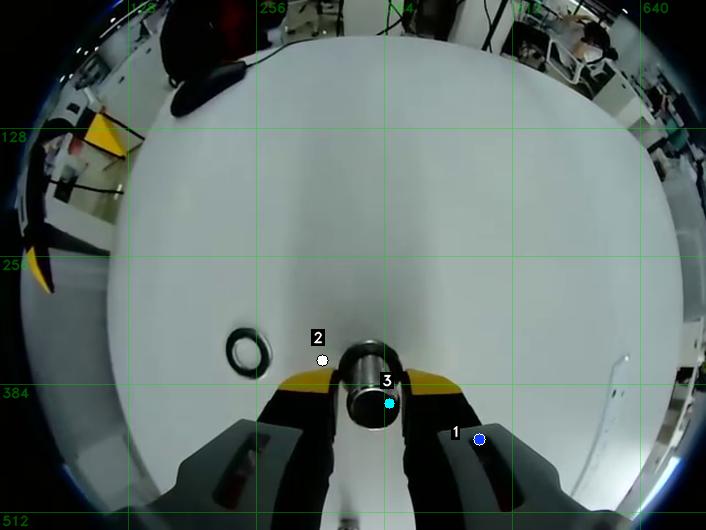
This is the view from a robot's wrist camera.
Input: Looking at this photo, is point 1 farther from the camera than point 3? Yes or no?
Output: No.
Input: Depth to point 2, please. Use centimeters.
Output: 13.4 cm.
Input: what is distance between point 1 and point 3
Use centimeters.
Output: 3.3 cm.
